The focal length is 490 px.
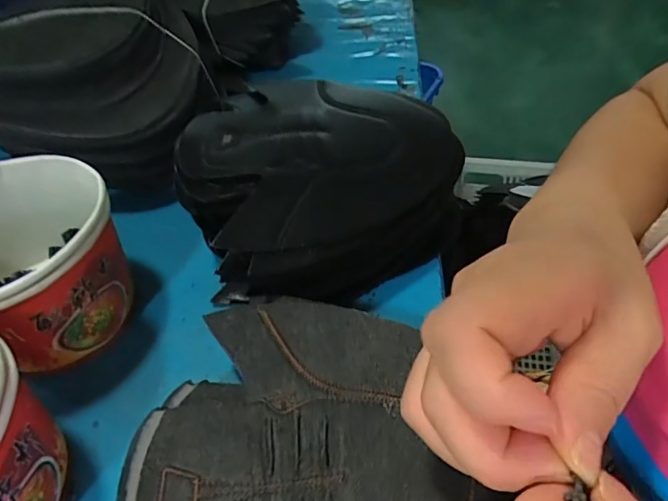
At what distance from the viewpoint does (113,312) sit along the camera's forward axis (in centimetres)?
31.0

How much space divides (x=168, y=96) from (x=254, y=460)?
0.29 m

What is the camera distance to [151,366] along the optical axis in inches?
12.17

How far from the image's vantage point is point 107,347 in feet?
1.05

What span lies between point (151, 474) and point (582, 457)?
0.17 metres

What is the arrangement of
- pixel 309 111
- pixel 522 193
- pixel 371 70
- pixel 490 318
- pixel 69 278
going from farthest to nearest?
pixel 522 193, pixel 371 70, pixel 309 111, pixel 69 278, pixel 490 318

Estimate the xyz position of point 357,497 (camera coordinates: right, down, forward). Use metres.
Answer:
(0.009, 0.100, 0.200)

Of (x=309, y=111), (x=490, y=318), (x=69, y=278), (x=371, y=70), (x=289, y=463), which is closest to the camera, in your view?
(x=490, y=318)

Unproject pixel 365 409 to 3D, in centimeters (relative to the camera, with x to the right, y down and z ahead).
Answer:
(1.4, 7.3, 22.6)

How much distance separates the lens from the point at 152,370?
308 mm

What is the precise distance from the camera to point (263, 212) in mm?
292

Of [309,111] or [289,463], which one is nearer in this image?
[289,463]

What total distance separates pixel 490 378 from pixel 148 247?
317 millimetres

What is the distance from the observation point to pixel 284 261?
0.928 ft

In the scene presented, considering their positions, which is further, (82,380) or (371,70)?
(371,70)

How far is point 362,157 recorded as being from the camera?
13.17 inches

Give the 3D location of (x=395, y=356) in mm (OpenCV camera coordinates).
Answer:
(30, 52, 240)

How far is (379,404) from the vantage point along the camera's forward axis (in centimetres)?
22.7

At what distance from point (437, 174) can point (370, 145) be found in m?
0.05

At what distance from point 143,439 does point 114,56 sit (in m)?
0.29

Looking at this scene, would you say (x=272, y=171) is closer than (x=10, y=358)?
No

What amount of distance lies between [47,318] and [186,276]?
4.08 inches

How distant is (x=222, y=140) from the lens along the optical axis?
1.103ft
